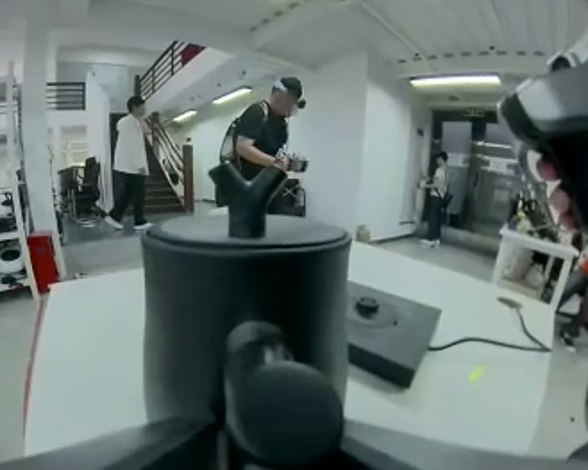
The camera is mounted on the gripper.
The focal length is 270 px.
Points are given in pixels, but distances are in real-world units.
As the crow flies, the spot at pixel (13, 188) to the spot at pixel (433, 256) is 502.7 cm.
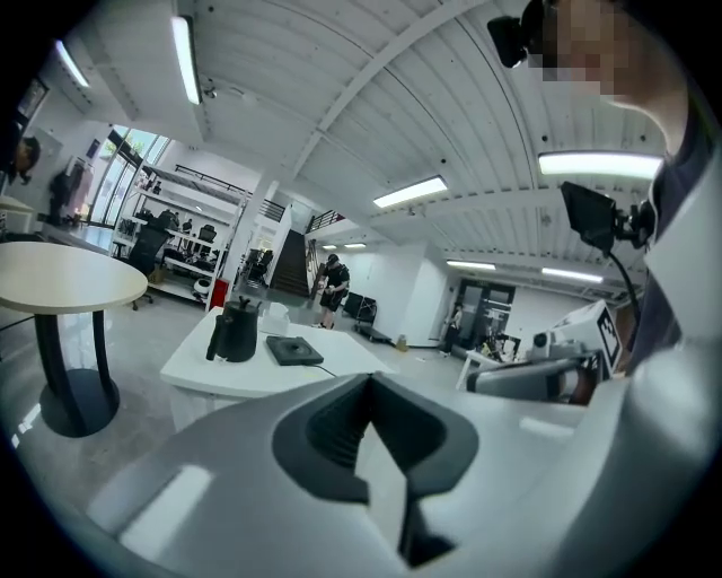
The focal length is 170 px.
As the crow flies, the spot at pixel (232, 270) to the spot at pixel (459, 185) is 384.3 cm.
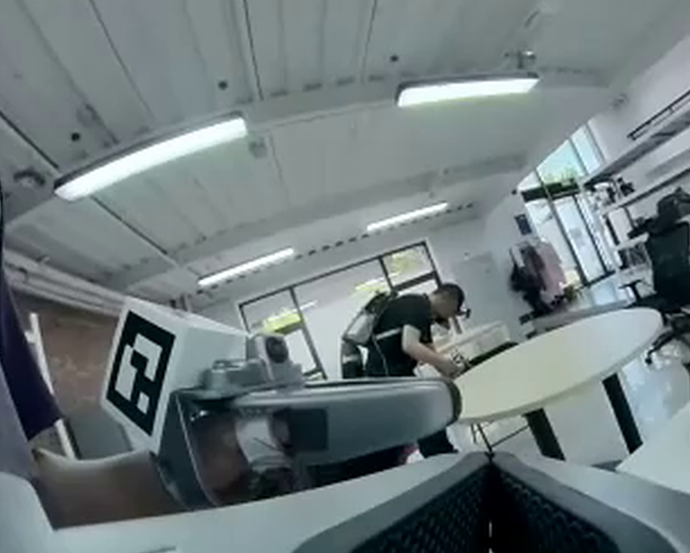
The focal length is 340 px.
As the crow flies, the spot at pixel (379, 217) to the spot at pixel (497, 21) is 313.8 cm.
